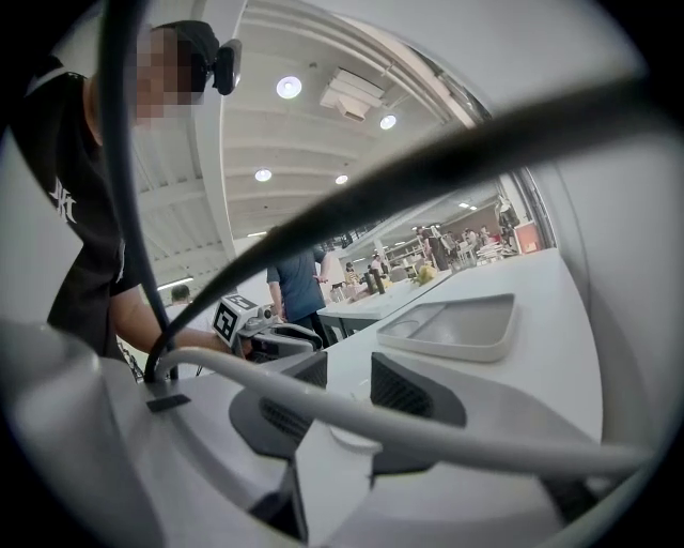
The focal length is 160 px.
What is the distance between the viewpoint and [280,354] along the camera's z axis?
0.776ft

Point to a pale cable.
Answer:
[408,425]

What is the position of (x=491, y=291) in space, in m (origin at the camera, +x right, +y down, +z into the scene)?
(0.475, 0.058, 0.415)

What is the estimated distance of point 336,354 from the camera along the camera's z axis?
458mm

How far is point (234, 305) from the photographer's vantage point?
0.262 meters

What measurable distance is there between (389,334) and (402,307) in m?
0.297

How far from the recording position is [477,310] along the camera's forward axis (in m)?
0.331

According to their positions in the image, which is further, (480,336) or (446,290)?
(446,290)

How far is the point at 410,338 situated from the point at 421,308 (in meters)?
0.191

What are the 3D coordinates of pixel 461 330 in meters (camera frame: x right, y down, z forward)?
(0.249, 0.121, 0.291)

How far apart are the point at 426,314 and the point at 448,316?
2.86 inches

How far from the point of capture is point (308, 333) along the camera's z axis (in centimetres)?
29.9

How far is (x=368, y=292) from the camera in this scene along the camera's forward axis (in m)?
1.226

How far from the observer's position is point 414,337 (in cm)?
34.7

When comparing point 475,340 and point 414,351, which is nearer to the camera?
point 475,340

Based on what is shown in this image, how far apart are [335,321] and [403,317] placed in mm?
625

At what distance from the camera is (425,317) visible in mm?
430

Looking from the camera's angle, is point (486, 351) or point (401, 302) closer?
point (486, 351)
